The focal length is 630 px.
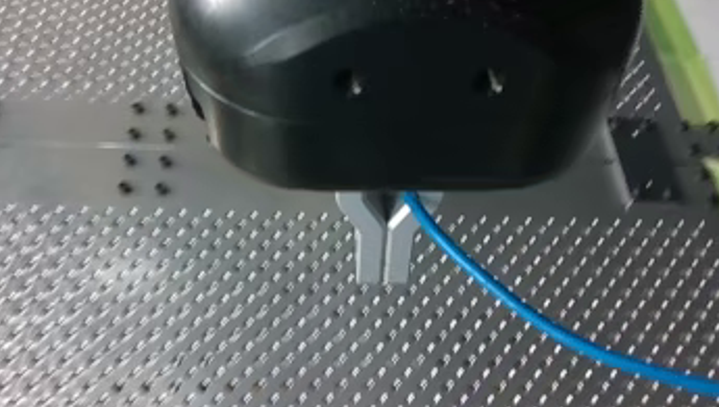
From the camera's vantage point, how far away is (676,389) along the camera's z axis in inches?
19.16

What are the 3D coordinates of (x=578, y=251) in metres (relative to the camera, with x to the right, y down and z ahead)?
(0.187, 0.041, 0.549)

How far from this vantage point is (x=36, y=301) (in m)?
0.47

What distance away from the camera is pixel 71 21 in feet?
2.10

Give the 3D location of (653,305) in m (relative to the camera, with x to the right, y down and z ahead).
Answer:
(0.242, 0.084, 0.529)

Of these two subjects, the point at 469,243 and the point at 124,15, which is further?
the point at 124,15

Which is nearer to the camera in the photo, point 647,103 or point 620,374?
point 620,374

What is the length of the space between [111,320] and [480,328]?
28.5cm

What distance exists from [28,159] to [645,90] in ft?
1.96

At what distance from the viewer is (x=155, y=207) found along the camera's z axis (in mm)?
530

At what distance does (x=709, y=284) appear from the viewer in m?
0.55

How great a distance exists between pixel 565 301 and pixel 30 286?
42.4 centimetres

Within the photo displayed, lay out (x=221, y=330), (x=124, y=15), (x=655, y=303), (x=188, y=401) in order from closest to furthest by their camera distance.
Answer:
(x=188, y=401) → (x=221, y=330) → (x=655, y=303) → (x=124, y=15)

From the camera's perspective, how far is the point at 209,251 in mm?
511

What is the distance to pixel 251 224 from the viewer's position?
0.53 meters

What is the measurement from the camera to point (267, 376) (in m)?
0.46

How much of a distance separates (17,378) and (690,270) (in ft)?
1.78

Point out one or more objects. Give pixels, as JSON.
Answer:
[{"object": "cable", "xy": [534, 320]}]
